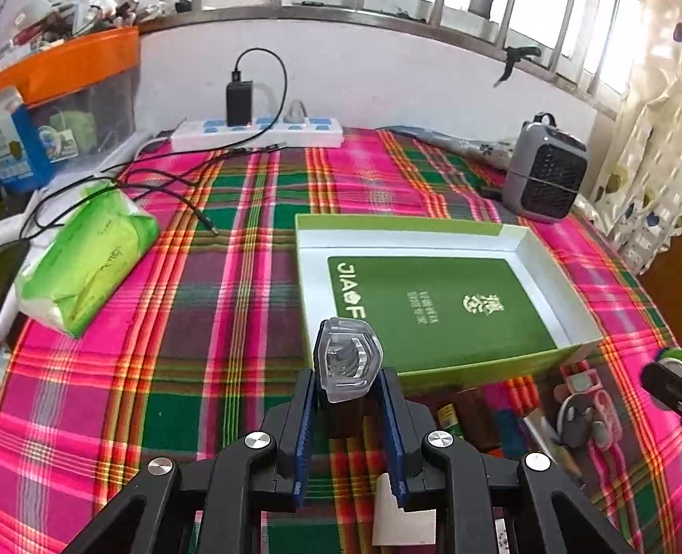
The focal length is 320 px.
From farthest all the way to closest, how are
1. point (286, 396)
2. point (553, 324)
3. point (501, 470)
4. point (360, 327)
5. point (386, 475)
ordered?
point (553, 324) > point (286, 396) > point (386, 475) > point (360, 327) > point (501, 470)

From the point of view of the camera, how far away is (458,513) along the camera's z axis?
48 mm

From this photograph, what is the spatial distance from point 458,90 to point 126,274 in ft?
1.957

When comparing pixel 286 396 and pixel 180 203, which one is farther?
pixel 180 203

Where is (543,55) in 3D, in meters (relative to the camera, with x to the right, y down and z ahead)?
(0.429, -0.487, 0.469)

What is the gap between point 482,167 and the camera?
0.494 metres

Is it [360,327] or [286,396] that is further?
[286,396]

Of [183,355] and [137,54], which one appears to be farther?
[137,54]

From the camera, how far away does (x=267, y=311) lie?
8.79 inches

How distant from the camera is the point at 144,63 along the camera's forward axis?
0.406m

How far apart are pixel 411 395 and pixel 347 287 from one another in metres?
0.097

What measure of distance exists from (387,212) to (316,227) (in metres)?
0.105

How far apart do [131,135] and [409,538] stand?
0.676 meters

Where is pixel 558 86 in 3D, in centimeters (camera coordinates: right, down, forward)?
(45.5, -41.2, 47.8)

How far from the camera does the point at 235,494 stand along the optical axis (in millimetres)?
54

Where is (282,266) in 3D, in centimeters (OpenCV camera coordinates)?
(-4.7, -0.9, 25.9)

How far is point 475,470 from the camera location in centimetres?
6.1

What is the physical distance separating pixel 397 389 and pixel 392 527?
82 millimetres

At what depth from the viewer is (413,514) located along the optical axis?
12.1cm

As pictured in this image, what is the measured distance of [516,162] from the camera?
34.5 cm

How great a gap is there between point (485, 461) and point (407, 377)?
9.7 cm

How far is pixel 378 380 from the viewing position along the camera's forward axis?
0.105 meters

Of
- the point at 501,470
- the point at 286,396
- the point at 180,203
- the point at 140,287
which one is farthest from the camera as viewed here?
the point at 180,203
